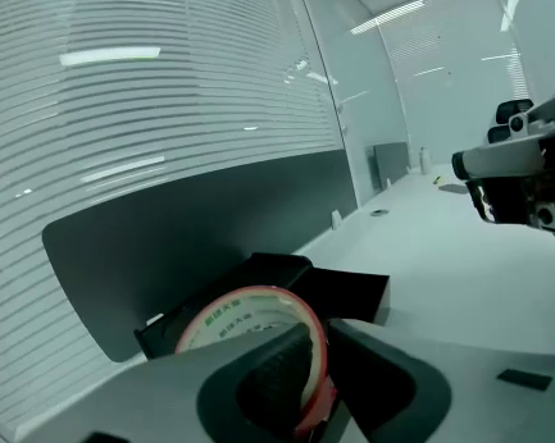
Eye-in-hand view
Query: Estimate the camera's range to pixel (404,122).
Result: 133.5 cm
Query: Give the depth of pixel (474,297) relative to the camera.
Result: 16.5 cm
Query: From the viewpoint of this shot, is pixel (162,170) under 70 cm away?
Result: Yes
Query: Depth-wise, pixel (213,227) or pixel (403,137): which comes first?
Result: Pixel (213,227)
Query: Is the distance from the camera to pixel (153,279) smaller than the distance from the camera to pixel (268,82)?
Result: Yes
